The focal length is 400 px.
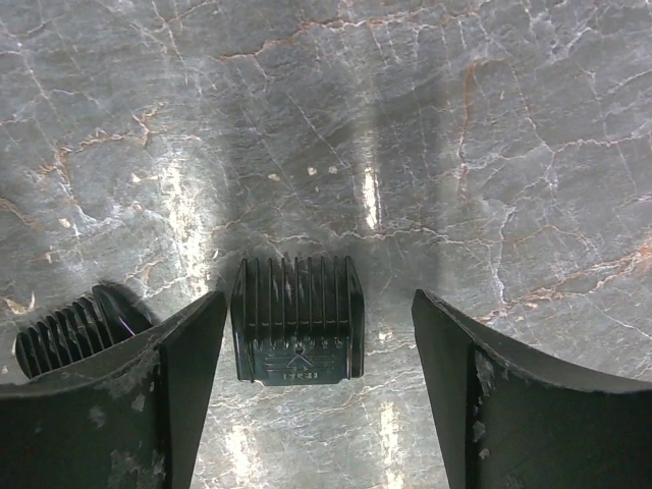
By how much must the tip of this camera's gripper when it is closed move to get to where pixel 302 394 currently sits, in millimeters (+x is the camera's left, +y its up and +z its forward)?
(7, -43, 20)

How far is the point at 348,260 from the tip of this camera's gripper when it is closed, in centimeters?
1.9

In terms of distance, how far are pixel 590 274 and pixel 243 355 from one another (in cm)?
13.8

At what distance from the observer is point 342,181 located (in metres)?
0.140

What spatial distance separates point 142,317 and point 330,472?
0.111m

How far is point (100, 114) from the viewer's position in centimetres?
12.9

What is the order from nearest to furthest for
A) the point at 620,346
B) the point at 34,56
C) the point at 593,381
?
the point at 593,381 → the point at 34,56 → the point at 620,346

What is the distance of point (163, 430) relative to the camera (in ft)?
0.304

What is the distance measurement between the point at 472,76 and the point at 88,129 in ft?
0.420

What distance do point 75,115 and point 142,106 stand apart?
22mm

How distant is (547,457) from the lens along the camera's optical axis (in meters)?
0.064

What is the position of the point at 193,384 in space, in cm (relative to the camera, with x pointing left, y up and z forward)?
(3.7, -4.0, 11.3)

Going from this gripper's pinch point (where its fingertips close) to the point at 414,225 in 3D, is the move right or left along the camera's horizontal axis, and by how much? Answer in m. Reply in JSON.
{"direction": "right", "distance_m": 0.035}

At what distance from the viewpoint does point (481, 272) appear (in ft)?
0.502

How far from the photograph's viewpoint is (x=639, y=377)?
0.566ft

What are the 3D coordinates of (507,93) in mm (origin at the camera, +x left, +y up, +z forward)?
(-61, 51, 132)

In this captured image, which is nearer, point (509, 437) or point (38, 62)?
point (509, 437)

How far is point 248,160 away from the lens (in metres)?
0.136

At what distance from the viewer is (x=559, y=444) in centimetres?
6.0

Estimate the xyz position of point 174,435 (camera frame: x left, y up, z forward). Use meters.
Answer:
(0.037, -0.048, 0.099)

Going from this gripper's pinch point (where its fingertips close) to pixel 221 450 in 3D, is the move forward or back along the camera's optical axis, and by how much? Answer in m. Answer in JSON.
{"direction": "forward", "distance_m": 0.028}

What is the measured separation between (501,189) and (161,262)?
127 mm

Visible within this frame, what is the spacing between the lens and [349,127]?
0.134 meters

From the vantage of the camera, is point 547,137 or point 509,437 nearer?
point 509,437

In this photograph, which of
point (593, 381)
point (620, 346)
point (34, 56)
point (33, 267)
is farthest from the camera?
point (620, 346)

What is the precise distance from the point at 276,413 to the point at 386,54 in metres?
0.147

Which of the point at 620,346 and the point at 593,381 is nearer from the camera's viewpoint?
the point at 593,381
